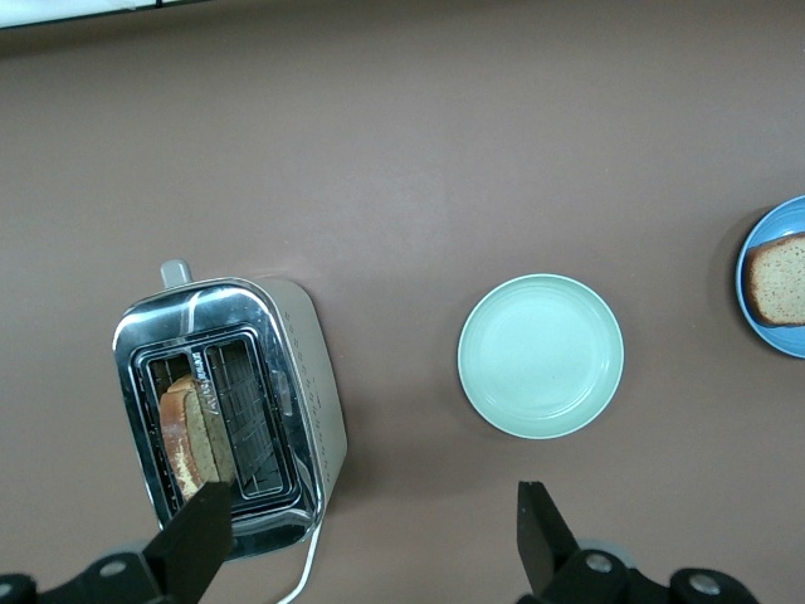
Q: fingers to the toaster seen at x=239, y=404 how far
No need to be exact.
A: 34cm
